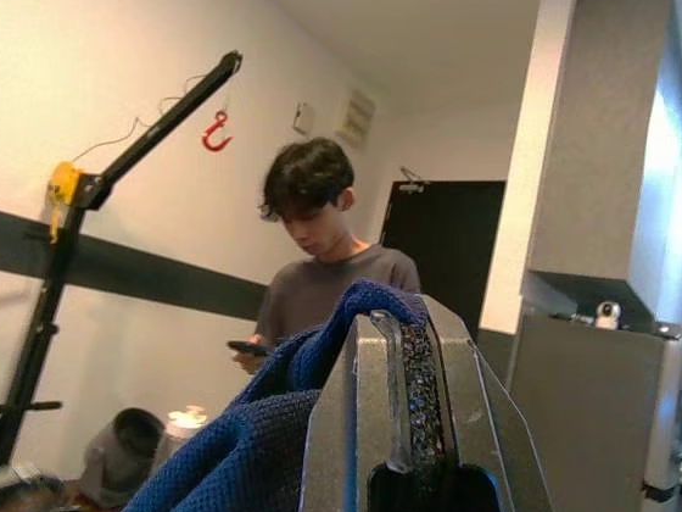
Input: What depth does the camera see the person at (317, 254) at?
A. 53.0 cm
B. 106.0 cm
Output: B
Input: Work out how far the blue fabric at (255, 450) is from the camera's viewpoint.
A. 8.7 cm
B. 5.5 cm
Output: A
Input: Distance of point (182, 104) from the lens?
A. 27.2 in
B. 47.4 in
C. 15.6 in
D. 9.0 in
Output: B
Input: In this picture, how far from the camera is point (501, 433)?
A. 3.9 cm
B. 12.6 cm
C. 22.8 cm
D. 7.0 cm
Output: D
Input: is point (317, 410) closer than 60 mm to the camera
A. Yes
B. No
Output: B
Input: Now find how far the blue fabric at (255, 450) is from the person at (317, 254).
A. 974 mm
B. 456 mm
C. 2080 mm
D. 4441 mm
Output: A
